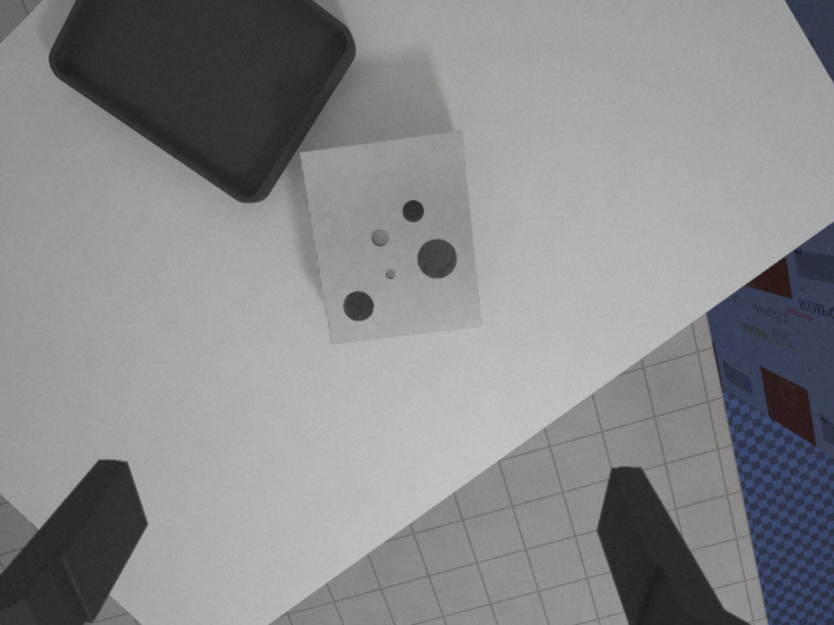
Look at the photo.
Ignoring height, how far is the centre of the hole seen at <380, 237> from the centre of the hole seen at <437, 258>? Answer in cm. about 3.5 centimetres
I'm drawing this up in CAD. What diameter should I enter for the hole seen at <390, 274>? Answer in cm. about 0.6 centimetres
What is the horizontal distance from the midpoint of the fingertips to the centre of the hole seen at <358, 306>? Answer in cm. about 2.5 centimetres
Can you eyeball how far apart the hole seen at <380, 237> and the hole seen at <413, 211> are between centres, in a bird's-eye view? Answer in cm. about 2.4 centimetres
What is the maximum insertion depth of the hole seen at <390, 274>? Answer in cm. about 0.5 centimetres
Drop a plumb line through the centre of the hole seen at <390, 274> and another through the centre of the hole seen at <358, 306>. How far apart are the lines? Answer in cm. about 2.7 centimetres
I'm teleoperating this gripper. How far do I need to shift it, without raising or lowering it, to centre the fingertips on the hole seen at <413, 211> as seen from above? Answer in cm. about 4.9 centimetres
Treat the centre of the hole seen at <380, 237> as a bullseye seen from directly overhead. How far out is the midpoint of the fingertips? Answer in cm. about 3.6 centimetres
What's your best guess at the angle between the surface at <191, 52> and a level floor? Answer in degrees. about 0 deg
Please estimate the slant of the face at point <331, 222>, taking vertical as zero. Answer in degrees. about 90 deg
